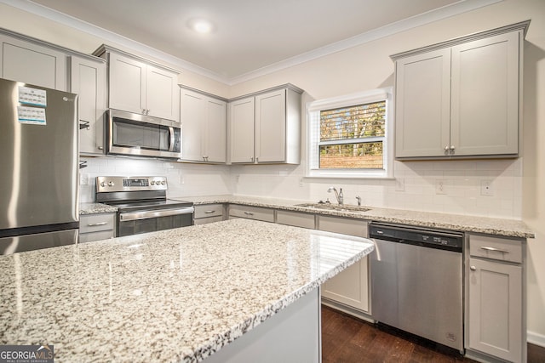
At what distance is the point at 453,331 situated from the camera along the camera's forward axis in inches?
76.1

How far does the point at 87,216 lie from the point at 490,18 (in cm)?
400

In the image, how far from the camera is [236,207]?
3.54m

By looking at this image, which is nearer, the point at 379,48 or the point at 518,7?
the point at 518,7

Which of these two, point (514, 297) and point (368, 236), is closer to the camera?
point (514, 297)

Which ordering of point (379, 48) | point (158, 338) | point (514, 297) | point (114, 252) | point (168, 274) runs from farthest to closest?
point (379, 48), point (514, 297), point (114, 252), point (168, 274), point (158, 338)

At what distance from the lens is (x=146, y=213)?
108 inches

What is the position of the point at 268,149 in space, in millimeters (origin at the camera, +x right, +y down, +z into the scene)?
(-51, -433, 3580)

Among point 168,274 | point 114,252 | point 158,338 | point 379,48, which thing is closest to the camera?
point 158,338

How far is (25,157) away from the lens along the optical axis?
1.89 m

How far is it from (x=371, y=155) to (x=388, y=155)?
207 millimetres

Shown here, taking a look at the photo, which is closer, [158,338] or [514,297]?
[158,338]

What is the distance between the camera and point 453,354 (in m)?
1.97

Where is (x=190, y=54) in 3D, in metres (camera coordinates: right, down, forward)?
(-1.11, -1.71, 3.62)

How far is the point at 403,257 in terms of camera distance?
215 cm

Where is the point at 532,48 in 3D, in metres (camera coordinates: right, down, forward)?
(2.10, -1.08, 2.16)

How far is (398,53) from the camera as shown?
2424mm

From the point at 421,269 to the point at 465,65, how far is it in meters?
1.66

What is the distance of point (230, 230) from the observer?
5.06 ft

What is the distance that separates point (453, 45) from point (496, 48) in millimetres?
291

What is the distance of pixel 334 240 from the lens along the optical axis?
1.33 meters

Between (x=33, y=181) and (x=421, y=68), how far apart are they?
3201 mm

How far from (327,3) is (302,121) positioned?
55.5 inches
